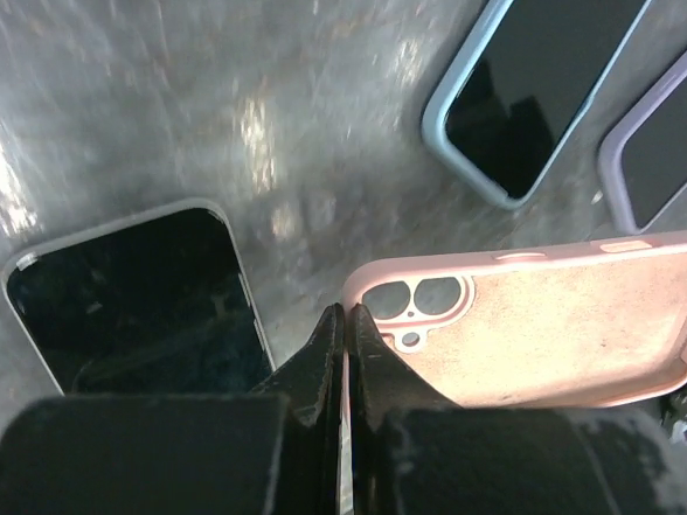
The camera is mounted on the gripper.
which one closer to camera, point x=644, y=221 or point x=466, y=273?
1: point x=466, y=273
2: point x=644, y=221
1: point x=466, y=273
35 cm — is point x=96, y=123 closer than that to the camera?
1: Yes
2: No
1: Yes
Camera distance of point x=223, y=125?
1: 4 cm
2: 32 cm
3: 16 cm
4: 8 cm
3: 16 cm
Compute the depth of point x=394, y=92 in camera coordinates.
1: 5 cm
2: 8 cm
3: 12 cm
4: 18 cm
4: 18 cm
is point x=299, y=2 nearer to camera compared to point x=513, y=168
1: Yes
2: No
1: Yes
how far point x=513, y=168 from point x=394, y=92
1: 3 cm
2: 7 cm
2: 7 cm
